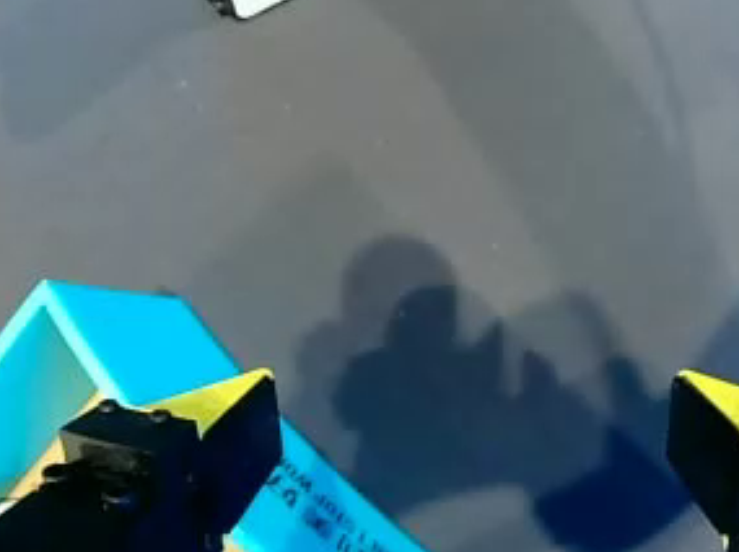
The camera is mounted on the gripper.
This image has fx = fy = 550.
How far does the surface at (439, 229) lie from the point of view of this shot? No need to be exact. approximately 34 cm
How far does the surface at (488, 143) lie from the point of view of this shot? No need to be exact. approximately 34 cm
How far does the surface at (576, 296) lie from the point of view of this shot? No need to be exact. approximately 33 cm
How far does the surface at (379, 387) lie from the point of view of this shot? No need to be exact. approximately 34 cm
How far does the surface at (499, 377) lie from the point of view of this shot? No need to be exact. approximately 33 cm
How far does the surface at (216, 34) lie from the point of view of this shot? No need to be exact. approximately 37 cm
